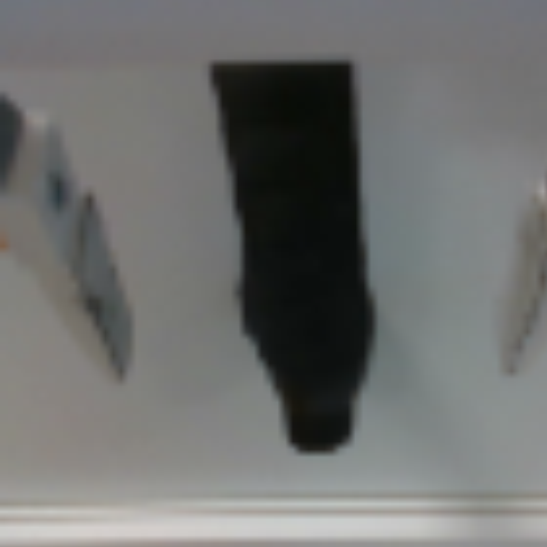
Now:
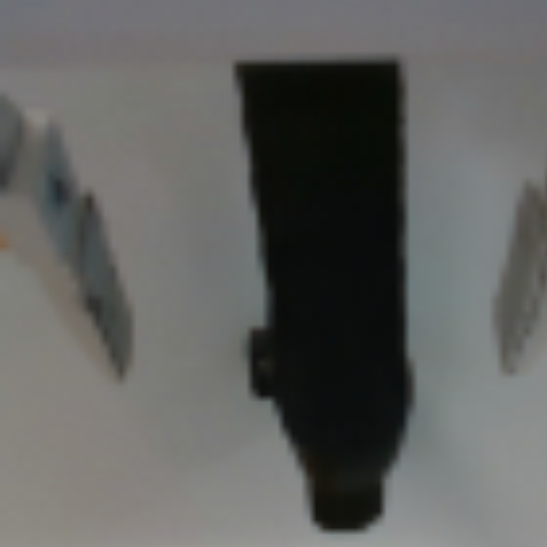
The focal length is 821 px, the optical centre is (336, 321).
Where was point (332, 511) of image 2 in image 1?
[305, 432]
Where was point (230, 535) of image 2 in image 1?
[225, 466]
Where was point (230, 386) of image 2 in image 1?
[222, 327]
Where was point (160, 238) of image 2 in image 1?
[154, 187]
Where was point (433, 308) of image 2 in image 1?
[408, 255]
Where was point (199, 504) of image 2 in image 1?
[196, 436]
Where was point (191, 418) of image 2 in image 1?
[187, 356]
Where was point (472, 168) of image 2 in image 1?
[441, 122]
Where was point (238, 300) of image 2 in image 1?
[227, 246]
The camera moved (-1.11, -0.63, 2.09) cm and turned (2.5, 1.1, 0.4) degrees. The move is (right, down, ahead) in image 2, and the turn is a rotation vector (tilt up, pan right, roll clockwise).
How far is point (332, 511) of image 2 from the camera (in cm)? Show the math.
Same point in image 1: (305, 432)
Lens distortion: small
With the camera's turn undone = (305, 432) rotated by (-2.5, -1.1, -0.4) degrees = (290, 469)
Disparity in x = 290 - 332 = -42 px
Pixels from centre = 290 - 336 = -46 px
Depth = (focal length * move right - pixels from centre * move ahead) / disparity = (821 * (-1.11) - (-46) * 2.09) / (-42) = (-911.31 - (-96.14)) / (-42) = -815.17 / (-42) = 19.4 cm
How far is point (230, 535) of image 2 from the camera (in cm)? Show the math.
Same point in image 1: (225, 466)
Lens distortion: small
With the camera's turn undone = (225, 466) rotated by (-2.5, -1.1, -0.4) degrees = (209, 505)
Disparity in y = 505 - 535 = -30 px
Pixels from centre = 505 - 321 = 184 px
Depth = (focal length * move down - pixels from centre * move ahead) / disparity = (821 * (-0.63) - 184 * 2.09) / (-30) = (-517.23 - 384.56) / (-30) = -901.79 / (-30) = 30.1 cm
